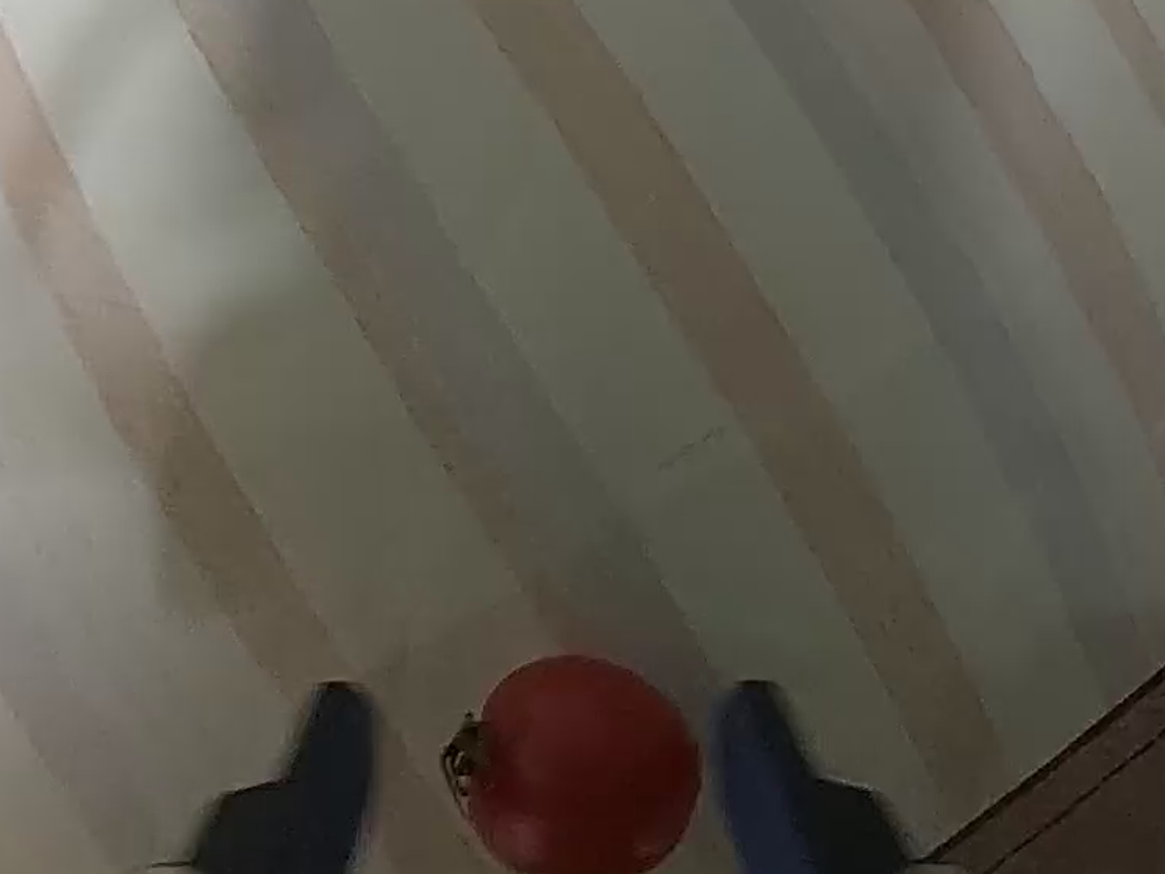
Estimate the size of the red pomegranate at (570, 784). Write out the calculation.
Physical size ≈ 3.2 cm
Edge pixels: (503, 865), (654, 685)
Size in pixels = √((654 - 503)² + (865 - 685)²) = 235 px
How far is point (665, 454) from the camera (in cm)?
14.1
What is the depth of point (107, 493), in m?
0.136
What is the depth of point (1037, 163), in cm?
14.4
